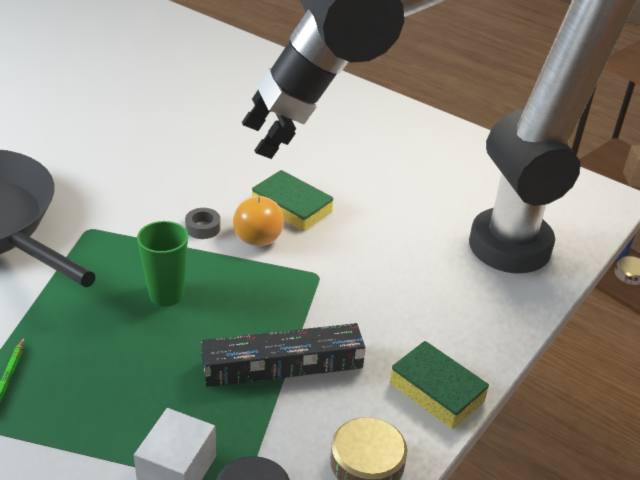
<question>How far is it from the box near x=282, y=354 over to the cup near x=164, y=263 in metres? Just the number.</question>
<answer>0.19</answer>
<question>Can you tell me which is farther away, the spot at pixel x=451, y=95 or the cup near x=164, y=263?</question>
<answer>spot at pixel x=451, y=95</answer>
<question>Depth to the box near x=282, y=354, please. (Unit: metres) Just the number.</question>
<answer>1.10</answer>
